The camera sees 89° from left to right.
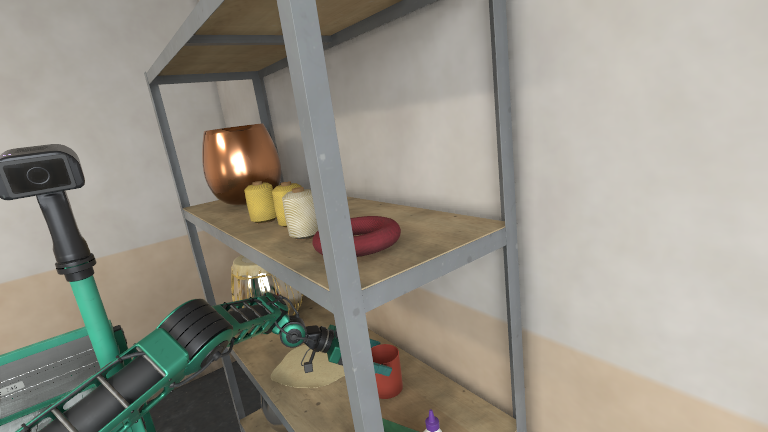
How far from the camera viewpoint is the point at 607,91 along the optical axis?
0.648 meters

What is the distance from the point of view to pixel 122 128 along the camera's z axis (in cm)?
204.9

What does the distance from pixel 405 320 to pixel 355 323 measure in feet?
2.390

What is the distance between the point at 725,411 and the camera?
2.068 feet

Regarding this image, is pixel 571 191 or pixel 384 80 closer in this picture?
pixel 571 191

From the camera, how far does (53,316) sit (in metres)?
1.973

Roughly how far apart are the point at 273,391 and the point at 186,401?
53.72 inches

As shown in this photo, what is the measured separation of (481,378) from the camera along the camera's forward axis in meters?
1.085

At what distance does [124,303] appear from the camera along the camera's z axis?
215.1cm

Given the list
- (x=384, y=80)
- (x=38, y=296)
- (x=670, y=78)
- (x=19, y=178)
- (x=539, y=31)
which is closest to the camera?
(x=19, y=178)

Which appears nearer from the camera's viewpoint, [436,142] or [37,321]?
[436,142]

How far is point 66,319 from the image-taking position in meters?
2.006

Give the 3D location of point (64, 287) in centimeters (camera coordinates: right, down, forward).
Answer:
(-162.2, 36.3, 198.5)

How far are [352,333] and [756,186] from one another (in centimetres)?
60.8

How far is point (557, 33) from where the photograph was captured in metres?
0.688

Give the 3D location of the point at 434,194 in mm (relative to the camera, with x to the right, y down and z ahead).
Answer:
(135, -58, 1045)

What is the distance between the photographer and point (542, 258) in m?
0.829

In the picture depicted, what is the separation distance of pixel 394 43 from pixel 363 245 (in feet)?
1.889

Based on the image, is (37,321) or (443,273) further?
(37,321)

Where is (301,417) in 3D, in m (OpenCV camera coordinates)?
(-0.235, 0.573, 1.111)

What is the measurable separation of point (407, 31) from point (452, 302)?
72.6cm

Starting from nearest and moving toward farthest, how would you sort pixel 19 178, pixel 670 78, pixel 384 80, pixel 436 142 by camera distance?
1. pixel 19 178
2. pixel 670 78
3. pixel 436 142
4. pixel 384 80

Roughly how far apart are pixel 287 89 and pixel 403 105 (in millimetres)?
718
